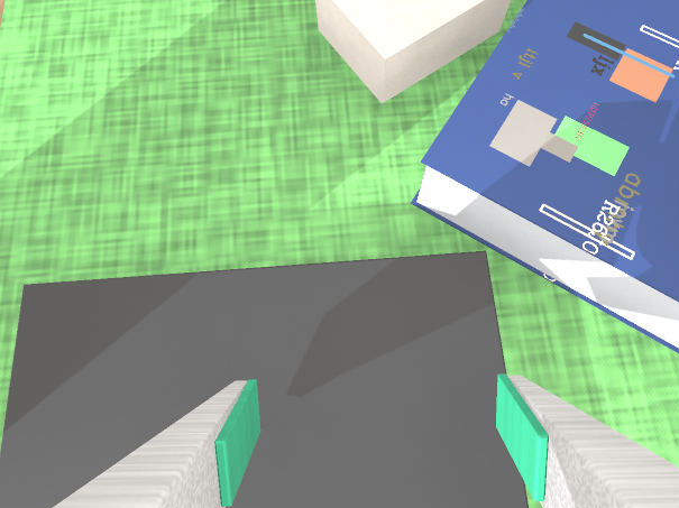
Input: How far must the end effector travel sideways and vertically to aim directly at the book? (in millimeters)
Output: right by 76 and up by 69
Input: Gripper needs to face the block at (405, 36). What's the shift across and up/down? (in millimeters)
Output: right by 12 and up by 118
Input: Compute the distance between the fingertips and the box at (329, 386). (in millimeters) Number only.
Output: 20
Input: For the point at (453, 183), what's the left/right correction for the gripper? (in millimeters)
Output: right by 28
Input: How far must you still advance to be level with the point at (306, 236)? (in millimeters) Number only.
Output: 63
Input: remaining end effector advance to the block at (405, 36)? (in millimeters) Number only.
Output: 74
Input: The point at (306, 236) sideways from the fingers: how far? (in millimeters)
Output: left by 27
Input: What distance is the book from the camera at? (in millimeters) Number only.
Output: 161
